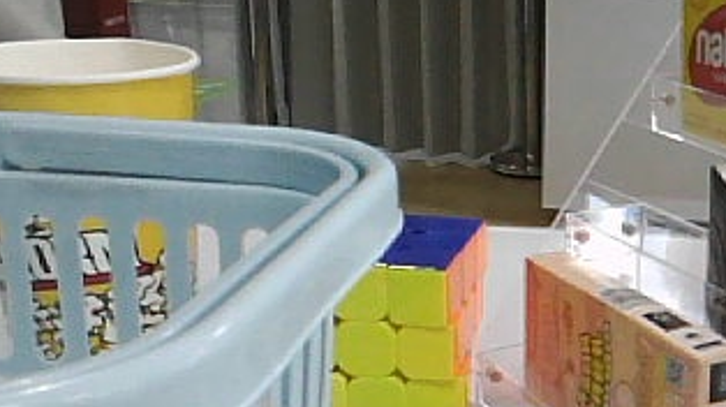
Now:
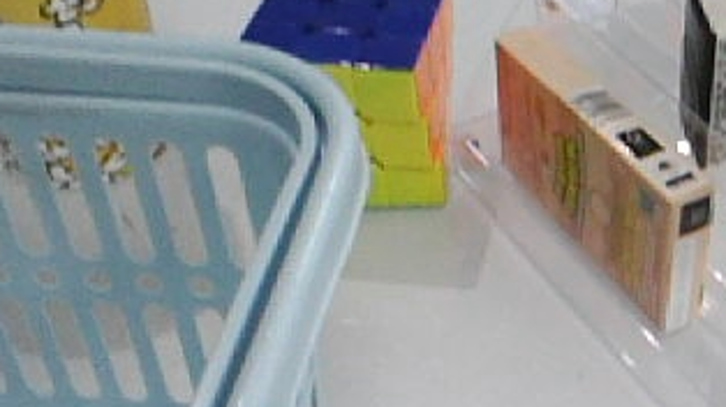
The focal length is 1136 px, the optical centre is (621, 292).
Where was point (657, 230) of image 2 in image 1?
[686, 399]
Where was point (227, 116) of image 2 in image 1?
[273, 193]
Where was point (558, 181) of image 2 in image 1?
[582, 388]
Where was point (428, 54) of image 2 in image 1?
[461, 265]
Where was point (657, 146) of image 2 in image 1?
[685, 323]
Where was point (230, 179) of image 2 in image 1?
hidden
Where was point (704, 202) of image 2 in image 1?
out of view
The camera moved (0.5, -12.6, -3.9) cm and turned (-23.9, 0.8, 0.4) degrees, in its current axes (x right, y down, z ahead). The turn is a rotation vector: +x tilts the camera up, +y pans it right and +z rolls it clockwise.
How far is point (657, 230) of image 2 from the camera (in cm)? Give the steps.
Same point in image 1: (686, 399)
Lens distortion: small
Corrected for the turn = (686, 399) rotated by (23.9, -0.8, -0.4) degrees = (672, -89)
Parallax in y = -89 - 230 = -319 px
Pixels from centre = -89 - 292 = -381 px
Depth = (focal length * move down - pixels from centre * move ahead) / parallax = (1136 * (-12.6) - (-381) * (-3.9)) / (-319) = (-14313.6 - 1485.9) / (-319) = -15799.5 / (-319) = 49.5 cm
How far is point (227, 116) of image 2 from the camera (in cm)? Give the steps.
Same point in image 1: (273, 193)
Lens distortion: small
Corrected for the turn = (273, 193) rotated by (23.9, -0.8, -0.4) degrees = (203, -333)
Parallax in y = -333 - 116 = -449 px
Pixels from centre = -333 - 292 = -625 px
Depth = (focal length * move down - pixels from centre * move ahead) / parallax = (1136 * (-12.6) - (-625) * (-3.9)) / (-449) = (-14313.6 - 2437.5) / (-449) = -16751.1 / (-449) = 37.3 cm
